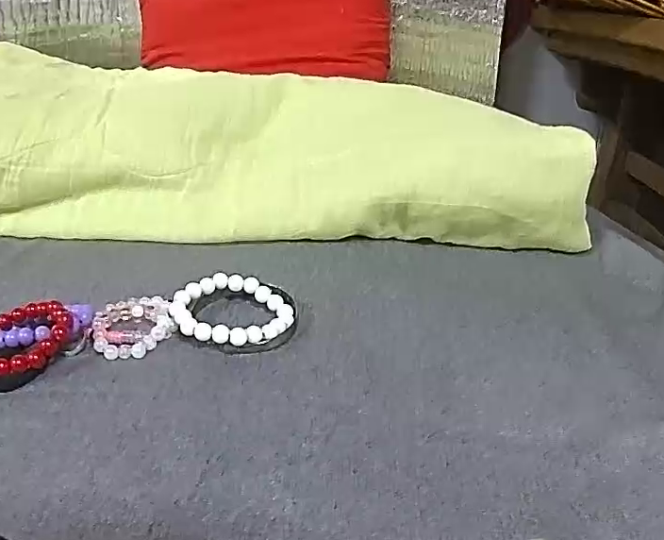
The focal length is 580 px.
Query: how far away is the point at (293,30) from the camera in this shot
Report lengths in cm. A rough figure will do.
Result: ~84 cm.
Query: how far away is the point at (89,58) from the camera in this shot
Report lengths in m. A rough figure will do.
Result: ~0.94 m.
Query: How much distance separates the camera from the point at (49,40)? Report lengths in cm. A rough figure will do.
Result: ~92 cm.
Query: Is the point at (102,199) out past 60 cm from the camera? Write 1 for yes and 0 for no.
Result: 0
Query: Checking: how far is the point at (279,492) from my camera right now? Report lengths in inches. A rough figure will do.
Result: ~8 in.
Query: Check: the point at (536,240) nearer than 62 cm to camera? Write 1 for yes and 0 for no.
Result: 1
